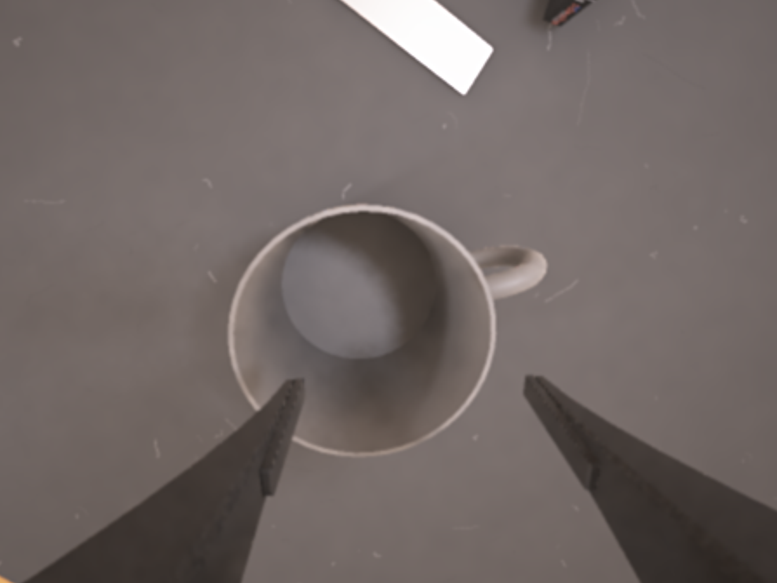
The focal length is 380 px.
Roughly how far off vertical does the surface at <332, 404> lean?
2°
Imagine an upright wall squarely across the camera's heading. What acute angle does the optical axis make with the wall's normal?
74°
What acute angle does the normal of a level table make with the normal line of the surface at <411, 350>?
85°
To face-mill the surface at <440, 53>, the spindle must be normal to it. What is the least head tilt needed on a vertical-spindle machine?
0°
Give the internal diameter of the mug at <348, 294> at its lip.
9.2 cm
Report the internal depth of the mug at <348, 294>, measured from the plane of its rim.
7.7 cm
